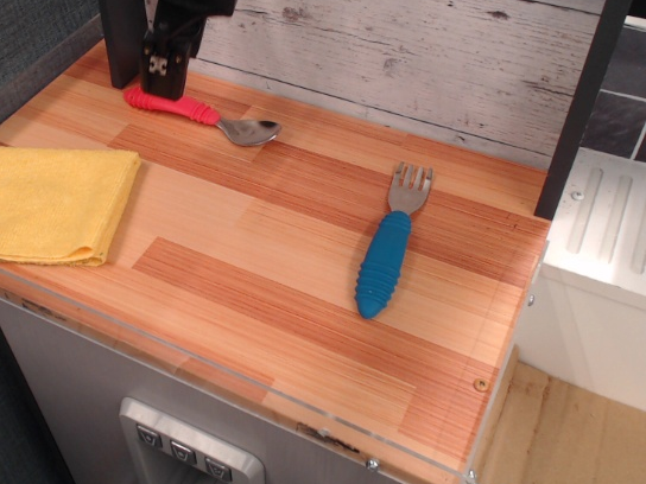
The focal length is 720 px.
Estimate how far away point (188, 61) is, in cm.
45.0
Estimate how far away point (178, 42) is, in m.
0.439
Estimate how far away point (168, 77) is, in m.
0.465
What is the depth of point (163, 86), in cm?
47.1
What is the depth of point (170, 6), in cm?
43.7
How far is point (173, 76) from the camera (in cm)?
46.4
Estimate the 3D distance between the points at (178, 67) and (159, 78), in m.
0.026
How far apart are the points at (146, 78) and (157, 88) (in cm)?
1.5
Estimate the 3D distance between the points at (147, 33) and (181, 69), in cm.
2.9
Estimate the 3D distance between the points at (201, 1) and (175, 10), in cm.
1.8
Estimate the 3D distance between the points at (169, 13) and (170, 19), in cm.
0.6
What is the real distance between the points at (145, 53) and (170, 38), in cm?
2.0
